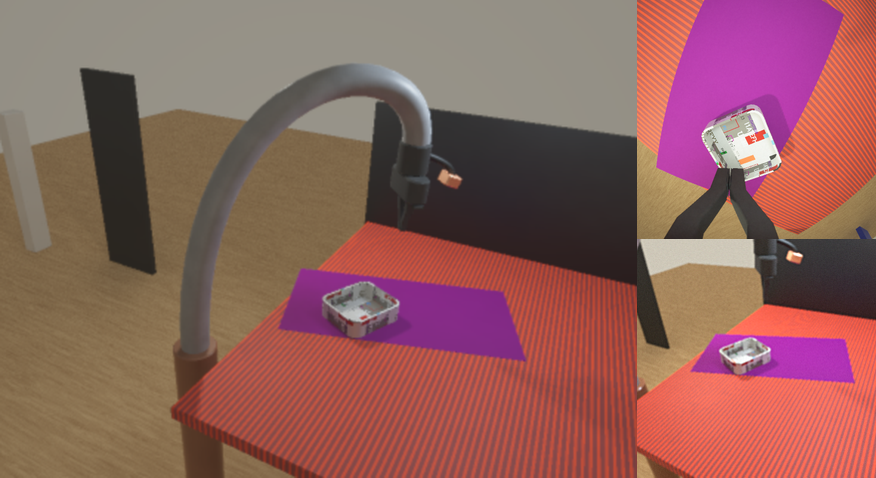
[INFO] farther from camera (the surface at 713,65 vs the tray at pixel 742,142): the tray at pixel 742,142
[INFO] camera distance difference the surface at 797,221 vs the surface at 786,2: 21.4 cm
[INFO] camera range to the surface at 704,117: 33.4 cm
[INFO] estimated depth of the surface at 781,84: 32.0 cm
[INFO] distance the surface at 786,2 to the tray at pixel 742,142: 31.4 cm
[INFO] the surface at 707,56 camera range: 29.2 cm
